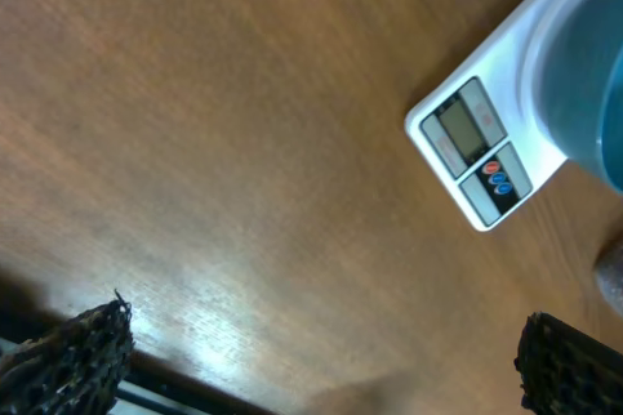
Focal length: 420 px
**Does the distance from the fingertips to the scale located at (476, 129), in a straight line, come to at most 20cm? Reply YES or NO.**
NO

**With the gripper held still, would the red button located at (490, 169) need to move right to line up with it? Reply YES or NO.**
NO

